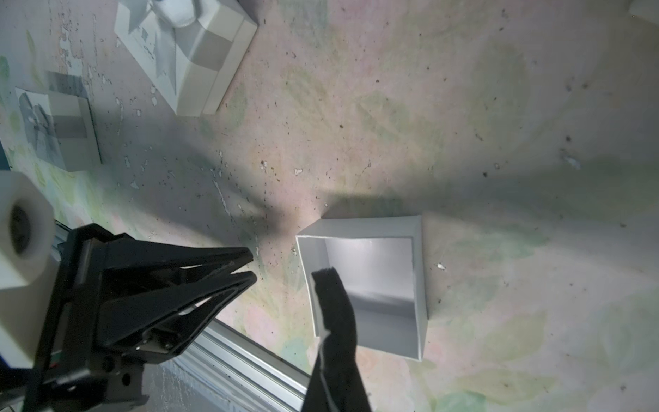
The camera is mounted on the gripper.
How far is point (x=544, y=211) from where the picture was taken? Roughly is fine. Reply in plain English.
12 centimeters, roughly.

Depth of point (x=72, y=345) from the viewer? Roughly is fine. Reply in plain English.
Roughly 11 centimeters.

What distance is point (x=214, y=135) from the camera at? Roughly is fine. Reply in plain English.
Looks like 20 centimeters.

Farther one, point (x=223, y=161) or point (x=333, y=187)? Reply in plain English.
I'd go with point (x=223, y=161).

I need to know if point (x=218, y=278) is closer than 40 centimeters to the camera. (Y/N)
Y

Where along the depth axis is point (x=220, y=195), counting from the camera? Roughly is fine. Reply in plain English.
It's 22 centimeters away.

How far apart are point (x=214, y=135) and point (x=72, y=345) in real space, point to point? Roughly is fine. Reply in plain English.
Just about 15 centimeters.

